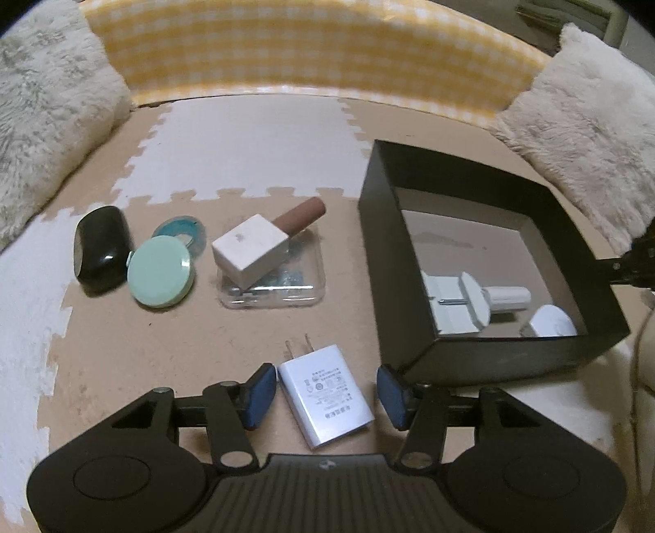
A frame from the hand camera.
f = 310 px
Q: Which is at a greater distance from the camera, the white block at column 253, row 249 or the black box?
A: white block
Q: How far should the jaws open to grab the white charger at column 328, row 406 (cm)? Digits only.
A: 3.4
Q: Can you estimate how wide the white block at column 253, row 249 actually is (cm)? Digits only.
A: 4.3
